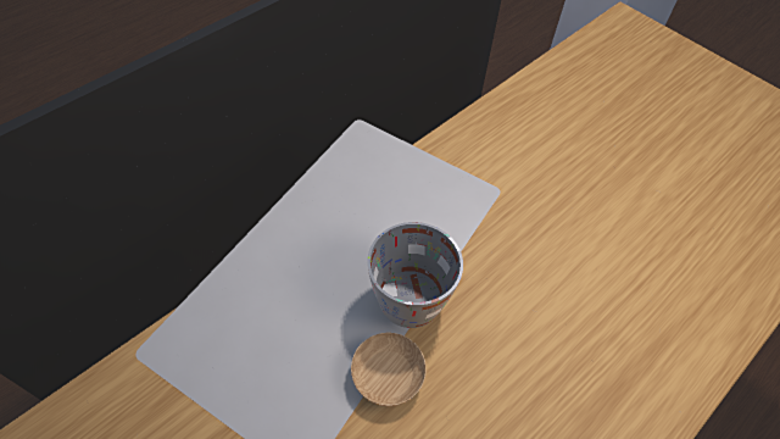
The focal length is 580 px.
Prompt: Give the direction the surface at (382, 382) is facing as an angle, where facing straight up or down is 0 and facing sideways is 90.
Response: 0 deg

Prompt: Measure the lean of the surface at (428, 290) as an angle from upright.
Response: 90 deg

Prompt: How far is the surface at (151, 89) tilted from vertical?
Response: 0 deg

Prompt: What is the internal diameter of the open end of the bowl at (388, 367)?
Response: 92mm

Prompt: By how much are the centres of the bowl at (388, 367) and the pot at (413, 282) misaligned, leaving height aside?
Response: 114mm

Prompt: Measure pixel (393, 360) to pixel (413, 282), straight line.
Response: 118mm

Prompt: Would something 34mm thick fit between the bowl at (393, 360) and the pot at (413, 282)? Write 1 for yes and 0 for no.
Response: 0

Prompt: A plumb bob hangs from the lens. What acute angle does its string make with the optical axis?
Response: 35 deg

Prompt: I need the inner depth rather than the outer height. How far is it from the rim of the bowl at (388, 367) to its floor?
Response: 24mm

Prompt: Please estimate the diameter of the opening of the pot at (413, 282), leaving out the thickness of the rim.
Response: 114mm

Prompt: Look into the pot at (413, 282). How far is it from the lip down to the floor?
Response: 98mm

